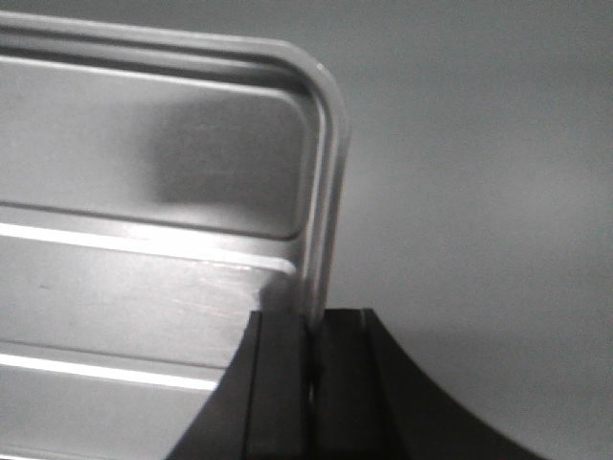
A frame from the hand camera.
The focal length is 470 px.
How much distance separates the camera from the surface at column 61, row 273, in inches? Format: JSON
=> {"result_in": 5.3}
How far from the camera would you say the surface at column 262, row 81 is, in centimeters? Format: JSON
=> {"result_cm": 11.2}
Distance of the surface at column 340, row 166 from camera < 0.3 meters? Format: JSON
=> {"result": true}
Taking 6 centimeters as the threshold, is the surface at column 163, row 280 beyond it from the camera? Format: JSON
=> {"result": true}
